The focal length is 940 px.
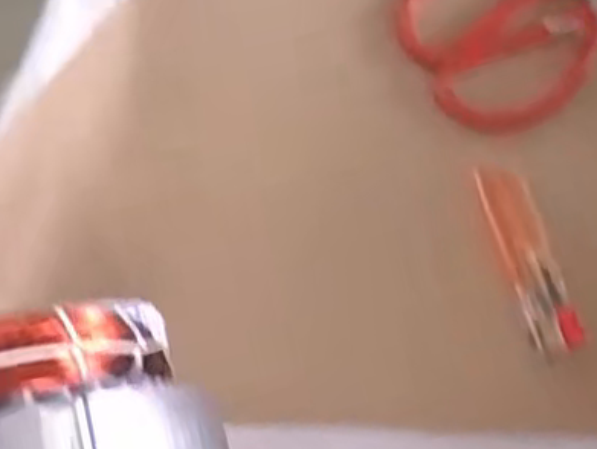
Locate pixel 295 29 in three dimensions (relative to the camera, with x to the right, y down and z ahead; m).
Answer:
(-0.001, -0.091, 0.441)

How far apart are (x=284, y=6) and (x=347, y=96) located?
5.2cm

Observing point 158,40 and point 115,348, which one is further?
point 158,40

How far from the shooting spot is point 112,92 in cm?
41.2

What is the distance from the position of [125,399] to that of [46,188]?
0.160 meters

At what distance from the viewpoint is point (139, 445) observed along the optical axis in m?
0.275

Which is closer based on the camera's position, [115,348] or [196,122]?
[115,348]

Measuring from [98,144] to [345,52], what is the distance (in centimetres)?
12.3

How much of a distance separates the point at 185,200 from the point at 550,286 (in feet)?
0.538

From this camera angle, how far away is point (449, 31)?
447 mm

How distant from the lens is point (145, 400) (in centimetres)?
27.9

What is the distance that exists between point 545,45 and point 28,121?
23.9 cm

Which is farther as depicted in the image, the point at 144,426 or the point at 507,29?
the point at 507,29

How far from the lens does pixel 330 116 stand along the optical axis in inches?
17.17

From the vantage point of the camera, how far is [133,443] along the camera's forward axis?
0.274 meters

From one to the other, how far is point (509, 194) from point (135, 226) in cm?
16.6

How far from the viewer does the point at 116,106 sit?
0.413 metres

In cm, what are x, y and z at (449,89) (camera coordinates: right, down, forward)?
(7.0, -6.3, 43.9)

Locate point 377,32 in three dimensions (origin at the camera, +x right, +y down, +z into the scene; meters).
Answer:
(0.037, -0.090, 0.445)

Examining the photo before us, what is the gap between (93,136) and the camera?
0.412 metres

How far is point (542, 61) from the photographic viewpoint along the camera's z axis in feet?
1.452
